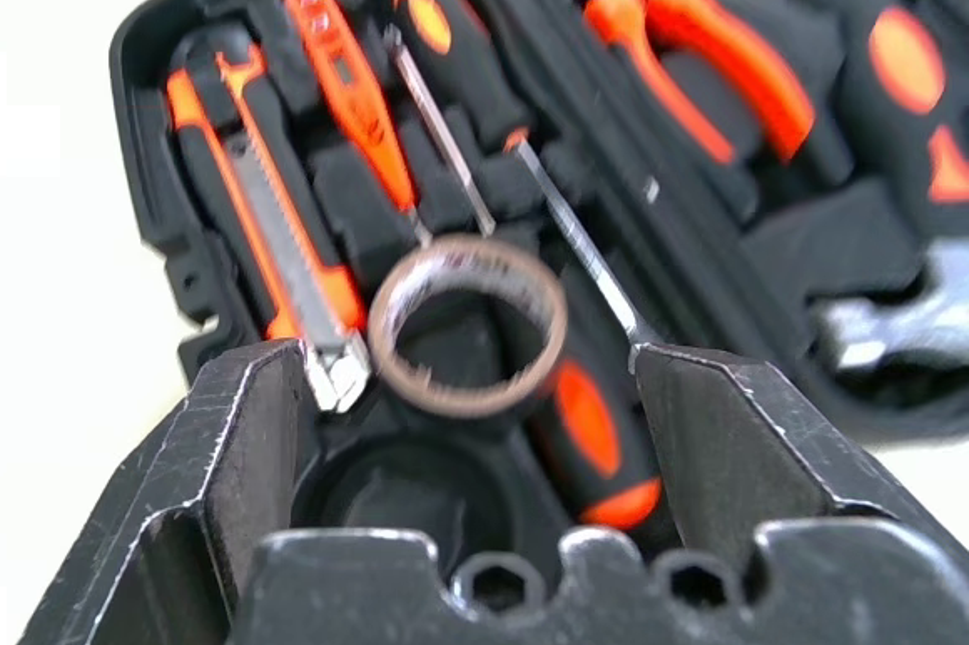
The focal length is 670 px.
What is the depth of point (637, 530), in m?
0.173
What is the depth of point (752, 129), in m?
0.222
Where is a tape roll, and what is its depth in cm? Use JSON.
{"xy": [488, 266], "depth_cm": 19.0}
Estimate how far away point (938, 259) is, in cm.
19.6
